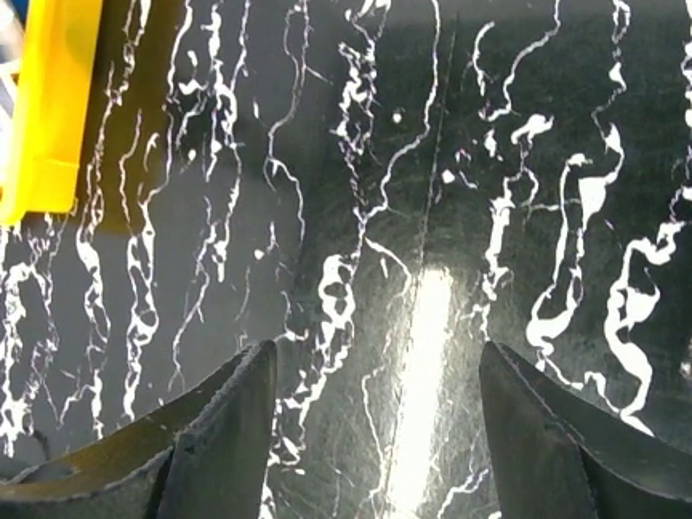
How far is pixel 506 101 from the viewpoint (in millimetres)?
342

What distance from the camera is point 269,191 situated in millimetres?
414

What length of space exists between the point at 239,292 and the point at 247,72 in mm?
146

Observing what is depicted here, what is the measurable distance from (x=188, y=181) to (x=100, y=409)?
186 mm

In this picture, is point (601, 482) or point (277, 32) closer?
point (601, 482)

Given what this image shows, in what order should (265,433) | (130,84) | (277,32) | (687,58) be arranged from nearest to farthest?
1. (265,433)
2. (687,58)
3. (277,32)
4. (130,84)

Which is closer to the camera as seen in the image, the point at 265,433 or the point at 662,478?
the point at 662,478

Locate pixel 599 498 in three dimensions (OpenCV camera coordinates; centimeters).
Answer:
(2.9, 2.7, 6.8)

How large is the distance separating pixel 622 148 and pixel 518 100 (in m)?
0.062

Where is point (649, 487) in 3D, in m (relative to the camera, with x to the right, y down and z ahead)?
(0.032, 0.024, 0.063)

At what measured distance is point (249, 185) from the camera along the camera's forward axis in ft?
1.383

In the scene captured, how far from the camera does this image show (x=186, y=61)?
0.451m

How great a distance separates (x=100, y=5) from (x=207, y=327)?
0.850 feet

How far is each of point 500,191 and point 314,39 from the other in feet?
0.517

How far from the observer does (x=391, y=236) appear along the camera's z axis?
37.2cm

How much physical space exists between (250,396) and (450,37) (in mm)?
294

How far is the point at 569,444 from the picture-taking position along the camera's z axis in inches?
3.28

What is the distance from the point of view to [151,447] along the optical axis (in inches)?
3.41

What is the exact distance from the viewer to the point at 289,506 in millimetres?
398

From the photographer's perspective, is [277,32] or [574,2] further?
[277,32]

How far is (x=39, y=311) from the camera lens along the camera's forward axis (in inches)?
20.20

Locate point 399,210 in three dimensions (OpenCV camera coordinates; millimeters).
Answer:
(32, -29, 370)

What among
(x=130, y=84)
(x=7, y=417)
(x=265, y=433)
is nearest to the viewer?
(x=265, y=433)
